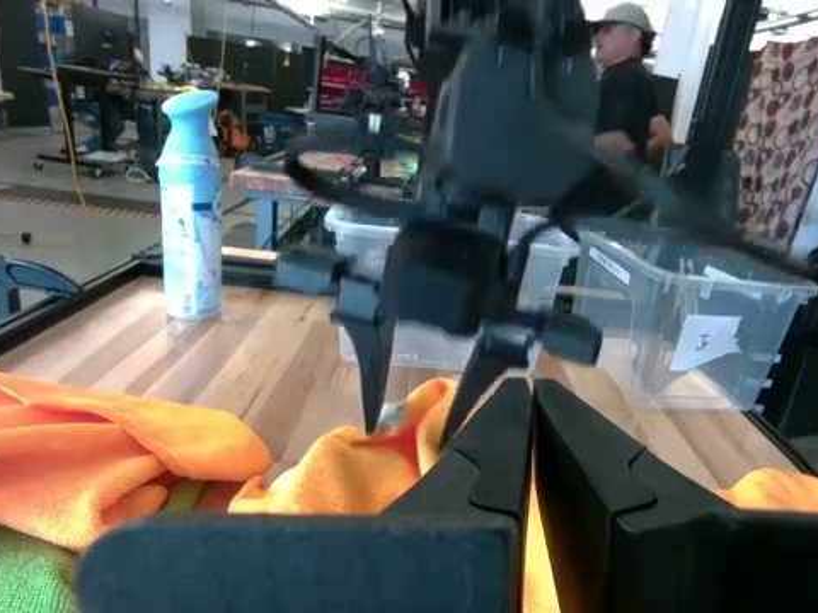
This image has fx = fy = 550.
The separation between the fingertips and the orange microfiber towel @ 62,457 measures 309 mm.
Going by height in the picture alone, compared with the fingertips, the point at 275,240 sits higher.
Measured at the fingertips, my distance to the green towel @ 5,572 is 285 mm.
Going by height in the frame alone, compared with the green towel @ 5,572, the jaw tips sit higher.
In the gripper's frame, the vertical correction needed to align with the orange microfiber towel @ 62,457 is 120 mm down.
